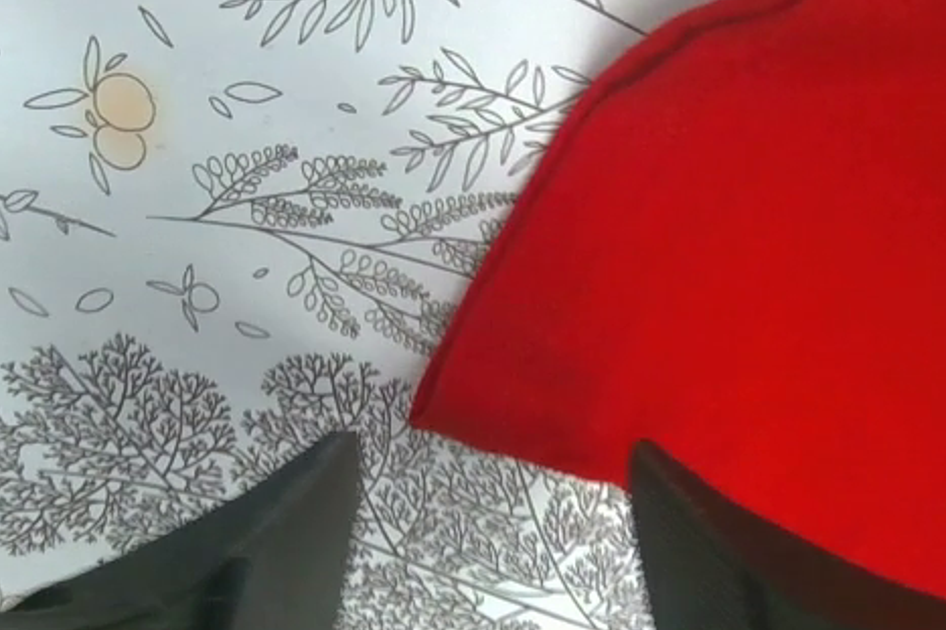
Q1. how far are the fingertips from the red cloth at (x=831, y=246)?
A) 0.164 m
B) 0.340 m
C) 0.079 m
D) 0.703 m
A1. C) 0.079 m

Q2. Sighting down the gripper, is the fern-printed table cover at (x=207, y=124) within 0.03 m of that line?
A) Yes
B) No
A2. B) No

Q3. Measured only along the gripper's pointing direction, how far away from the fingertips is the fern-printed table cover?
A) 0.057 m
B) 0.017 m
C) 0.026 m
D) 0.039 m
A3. D) 0.039 m

